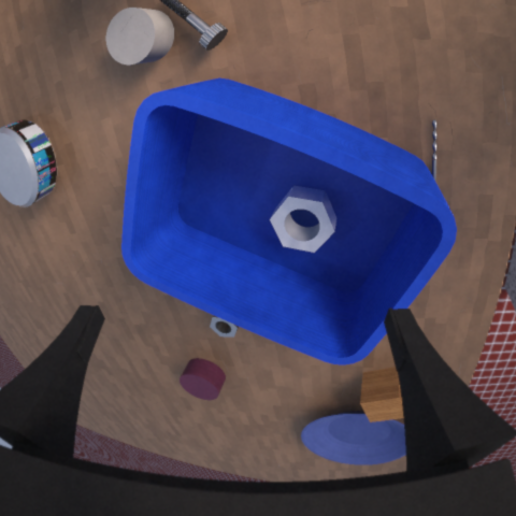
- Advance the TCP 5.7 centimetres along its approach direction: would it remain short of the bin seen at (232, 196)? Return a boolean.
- true
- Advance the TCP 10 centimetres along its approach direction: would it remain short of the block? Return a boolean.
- false
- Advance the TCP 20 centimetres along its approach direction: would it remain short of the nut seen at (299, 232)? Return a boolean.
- false
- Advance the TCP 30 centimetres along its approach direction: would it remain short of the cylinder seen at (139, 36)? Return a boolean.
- false
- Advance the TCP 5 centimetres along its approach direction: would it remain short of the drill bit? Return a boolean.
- true
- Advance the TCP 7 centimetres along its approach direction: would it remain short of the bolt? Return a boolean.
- true
